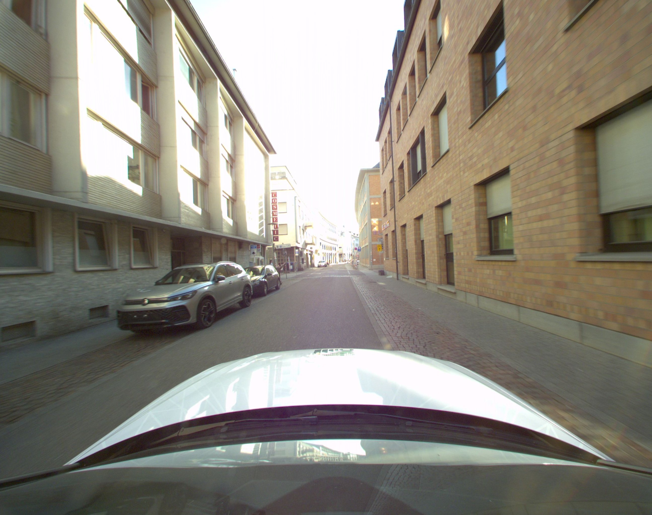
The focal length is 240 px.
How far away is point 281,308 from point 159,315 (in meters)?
3.34

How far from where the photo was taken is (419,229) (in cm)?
1298

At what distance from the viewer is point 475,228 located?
7033 millimetres

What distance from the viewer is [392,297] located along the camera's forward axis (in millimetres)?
9664

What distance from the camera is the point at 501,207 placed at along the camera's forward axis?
6.31m

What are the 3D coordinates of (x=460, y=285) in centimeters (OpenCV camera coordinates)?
(431, 97, 806)

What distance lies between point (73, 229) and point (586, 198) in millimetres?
11112

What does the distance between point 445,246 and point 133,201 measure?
11.4 m

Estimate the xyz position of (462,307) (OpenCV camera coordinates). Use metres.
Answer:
(3.88, 1.48, 7.16)

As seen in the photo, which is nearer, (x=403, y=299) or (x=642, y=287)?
(x=642, y=287)

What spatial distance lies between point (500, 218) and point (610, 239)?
323cm

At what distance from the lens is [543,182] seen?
4.60 m

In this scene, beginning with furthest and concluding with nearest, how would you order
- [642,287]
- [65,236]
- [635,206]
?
[65,236], [635,206], [642,287]

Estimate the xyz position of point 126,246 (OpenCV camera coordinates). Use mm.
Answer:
(-6693, -327, 7999)

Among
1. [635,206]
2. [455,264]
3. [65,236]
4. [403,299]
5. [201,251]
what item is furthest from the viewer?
[201,251]

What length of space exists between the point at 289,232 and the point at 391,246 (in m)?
19.0

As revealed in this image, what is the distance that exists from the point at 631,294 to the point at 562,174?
83.6 inches

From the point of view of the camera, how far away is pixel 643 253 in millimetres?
3197

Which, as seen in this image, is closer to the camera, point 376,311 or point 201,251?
point 376,311

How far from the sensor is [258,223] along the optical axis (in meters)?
20.6

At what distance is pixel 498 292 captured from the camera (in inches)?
240

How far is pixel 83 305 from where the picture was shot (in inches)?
256
